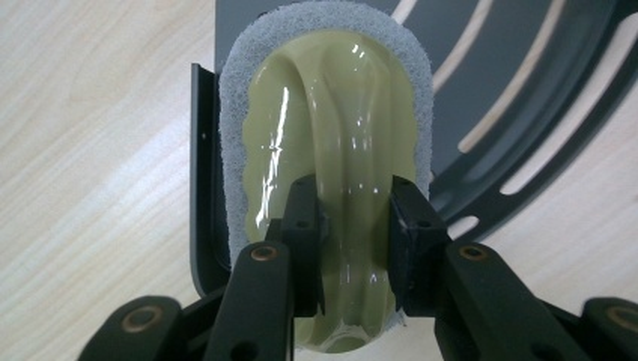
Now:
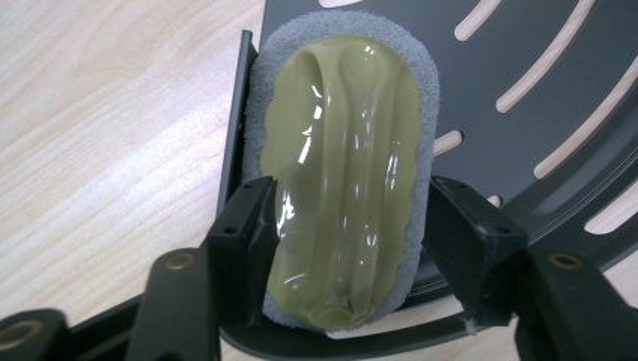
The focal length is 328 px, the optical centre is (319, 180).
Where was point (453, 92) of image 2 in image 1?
hidden
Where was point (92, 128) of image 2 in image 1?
[87, 147]
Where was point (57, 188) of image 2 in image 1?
[66, 199]
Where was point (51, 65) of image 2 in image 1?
[48, 99]
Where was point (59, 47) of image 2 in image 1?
[52, 84]
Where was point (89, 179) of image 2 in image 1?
[90, 189]
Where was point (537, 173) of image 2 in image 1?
[462, 148]
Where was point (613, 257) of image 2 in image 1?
[512, 212]
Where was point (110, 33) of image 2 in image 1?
[92, 69]
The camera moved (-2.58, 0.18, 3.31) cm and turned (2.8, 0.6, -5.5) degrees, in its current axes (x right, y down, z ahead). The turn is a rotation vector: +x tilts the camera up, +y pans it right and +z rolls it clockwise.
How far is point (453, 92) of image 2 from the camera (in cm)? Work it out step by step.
Same point in image 1: hidden, so can't triangulate
Depth by eye ≈ 15.7 cm
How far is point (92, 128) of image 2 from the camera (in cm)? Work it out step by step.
Same point in image 1: (87, 147)
Lens distortion: small
Corrected for the turn = (87, 147) rotated by (-2.8, -0.6, 5.5) degrees = (87, 141)
Parallax in y = 141 - 128 = 13 px
Pixels from centre = 141 - 180 = -39 px
Depth = (focal length * move down - pixels from centre * move ahead) / parallax = (328 * 0.18 - (-39) * 3.31) / 13 = (59.04 - (-129.09)) / 13 = 188.13 / 13 = 14.5 cm
